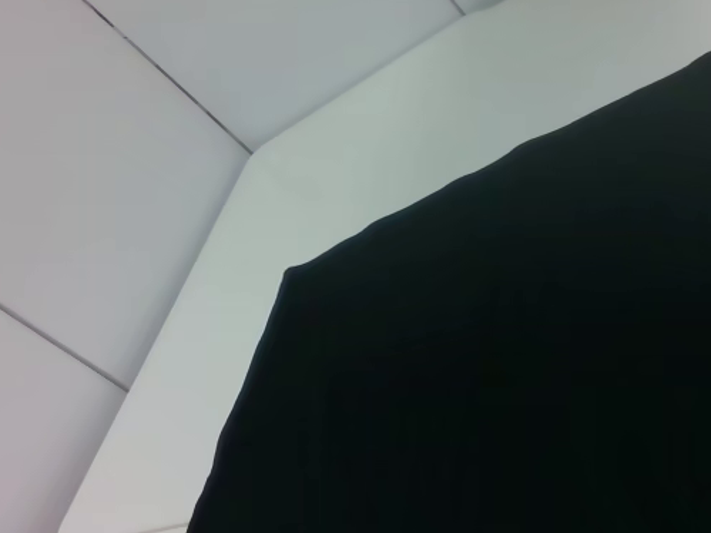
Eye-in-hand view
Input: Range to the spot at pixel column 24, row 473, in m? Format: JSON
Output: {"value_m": 0.895}
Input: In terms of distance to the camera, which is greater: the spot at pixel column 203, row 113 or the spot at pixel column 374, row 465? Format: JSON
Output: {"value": "spot at pixel column 203, row 113"}
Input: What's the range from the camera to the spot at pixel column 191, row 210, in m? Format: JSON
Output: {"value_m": 1.133}
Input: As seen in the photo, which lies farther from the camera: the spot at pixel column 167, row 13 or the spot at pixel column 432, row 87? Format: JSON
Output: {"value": "spot at pixel column 167, row 13"}
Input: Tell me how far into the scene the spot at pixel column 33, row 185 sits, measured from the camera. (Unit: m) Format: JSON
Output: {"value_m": 0.983}
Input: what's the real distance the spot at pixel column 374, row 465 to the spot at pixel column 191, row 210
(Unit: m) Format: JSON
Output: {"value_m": 0.652}
